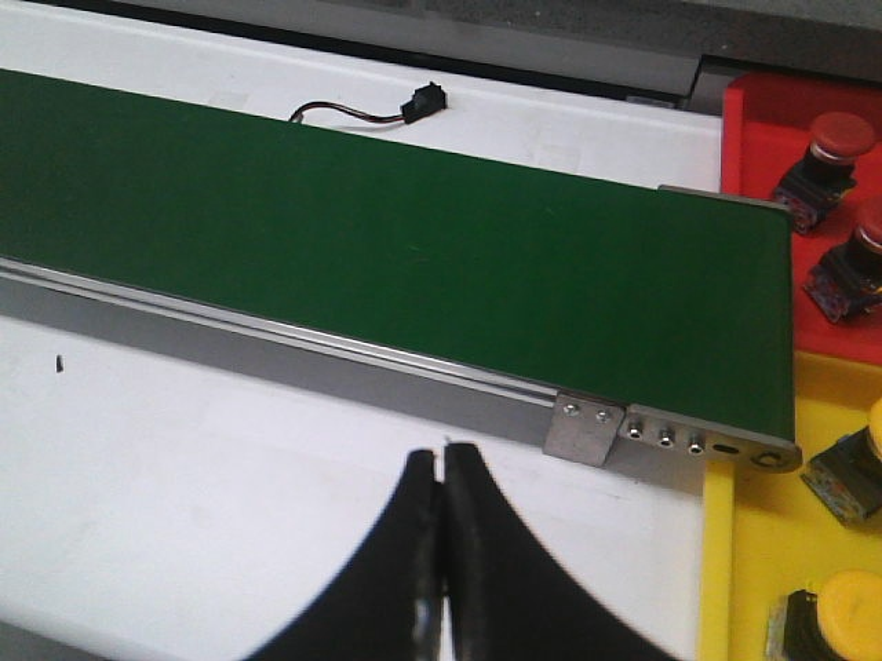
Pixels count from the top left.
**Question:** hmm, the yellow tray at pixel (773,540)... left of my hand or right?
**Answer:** right

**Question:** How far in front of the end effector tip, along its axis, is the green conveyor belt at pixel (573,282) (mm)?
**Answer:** about 255 millimeters

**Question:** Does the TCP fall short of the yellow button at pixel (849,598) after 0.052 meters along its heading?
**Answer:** yes

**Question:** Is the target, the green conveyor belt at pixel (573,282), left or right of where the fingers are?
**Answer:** right

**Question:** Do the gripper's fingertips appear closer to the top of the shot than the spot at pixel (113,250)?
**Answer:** no

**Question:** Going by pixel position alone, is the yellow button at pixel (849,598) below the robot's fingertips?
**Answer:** yes

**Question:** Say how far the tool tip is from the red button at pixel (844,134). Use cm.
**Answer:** about 41.7 centimeters

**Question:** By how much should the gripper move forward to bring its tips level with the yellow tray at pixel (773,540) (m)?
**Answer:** about 0.196 meters

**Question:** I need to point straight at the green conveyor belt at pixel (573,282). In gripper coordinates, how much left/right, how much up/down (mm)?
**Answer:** right by 70 millimeters, down by 43 millimeters

